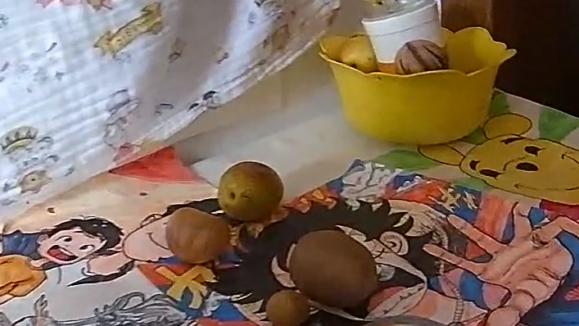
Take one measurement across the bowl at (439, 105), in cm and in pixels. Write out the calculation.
Actual size: about 16.7 cm
Edge pixels: (338, 93), (495, 83)
Size in the image = sqrt((495 - 338)^2 + (93 - 83)^2) = 157 px
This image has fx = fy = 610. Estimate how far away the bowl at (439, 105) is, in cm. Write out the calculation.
Distance = focal length * actual size / size in the image = 610 * 16.7 / 157 = 64.9 cm
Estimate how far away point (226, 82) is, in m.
0.63
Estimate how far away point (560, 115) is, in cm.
66.8
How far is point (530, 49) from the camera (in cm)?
79.3
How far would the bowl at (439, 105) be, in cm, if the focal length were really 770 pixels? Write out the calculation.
Distance = focal length * actual size / size in the image = 770 * 16.7 / 157 = 81.9 cm
